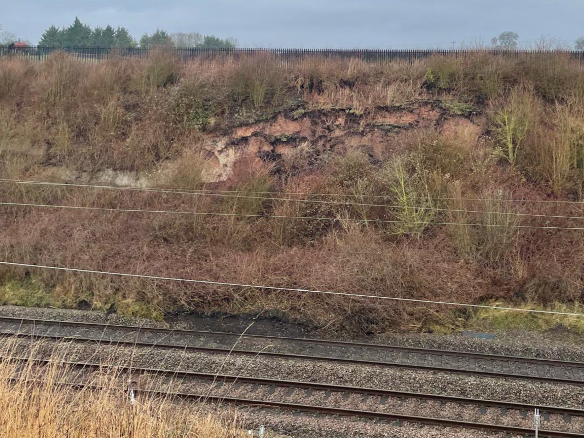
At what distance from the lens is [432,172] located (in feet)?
50.8

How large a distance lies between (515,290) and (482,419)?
19.3 feet

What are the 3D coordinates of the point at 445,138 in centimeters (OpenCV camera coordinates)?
(453, -238, 1649)

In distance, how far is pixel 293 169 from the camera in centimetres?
1769

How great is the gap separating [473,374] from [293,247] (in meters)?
6.55

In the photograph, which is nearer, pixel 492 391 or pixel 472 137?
pixel 492 391

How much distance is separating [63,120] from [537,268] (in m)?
16.2

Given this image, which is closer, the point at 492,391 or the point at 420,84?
the point at 492,391

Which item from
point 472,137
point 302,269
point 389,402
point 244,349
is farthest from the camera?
point 472,137

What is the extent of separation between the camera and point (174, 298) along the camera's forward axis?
13.8m

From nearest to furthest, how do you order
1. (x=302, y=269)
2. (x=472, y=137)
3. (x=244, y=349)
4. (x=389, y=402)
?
(x=389, y=402)
(x=244, y=349)
(x=302, y=269)
(x=472, y=137)

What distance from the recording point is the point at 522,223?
1428 centimetres

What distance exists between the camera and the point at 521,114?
1668 centimetres

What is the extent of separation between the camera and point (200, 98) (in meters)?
20.0

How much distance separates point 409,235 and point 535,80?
25.7 feet

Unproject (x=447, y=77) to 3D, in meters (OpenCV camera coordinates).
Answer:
(5.35, -4.87, 19.29)

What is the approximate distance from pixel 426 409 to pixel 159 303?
7449 millimetres

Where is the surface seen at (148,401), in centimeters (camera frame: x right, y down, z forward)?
(-160, 203, 629)

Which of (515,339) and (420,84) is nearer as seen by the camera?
(515,339)

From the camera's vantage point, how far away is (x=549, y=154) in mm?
15676

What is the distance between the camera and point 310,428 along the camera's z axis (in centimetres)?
808

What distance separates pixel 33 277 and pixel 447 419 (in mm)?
11604

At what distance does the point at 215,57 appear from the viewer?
22462 millimetres
